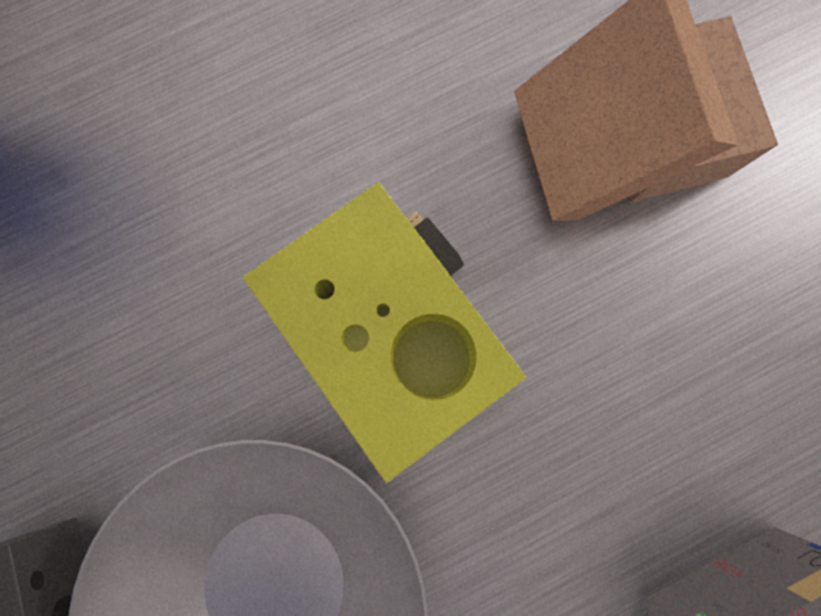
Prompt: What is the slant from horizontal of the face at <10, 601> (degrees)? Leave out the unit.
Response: 0

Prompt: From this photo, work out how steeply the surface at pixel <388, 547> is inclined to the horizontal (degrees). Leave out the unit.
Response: 48

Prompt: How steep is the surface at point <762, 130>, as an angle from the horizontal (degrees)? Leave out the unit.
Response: 0

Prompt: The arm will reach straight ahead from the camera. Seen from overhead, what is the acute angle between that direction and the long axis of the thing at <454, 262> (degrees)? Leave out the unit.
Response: 34

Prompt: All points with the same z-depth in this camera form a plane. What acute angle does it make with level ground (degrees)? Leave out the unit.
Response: 8

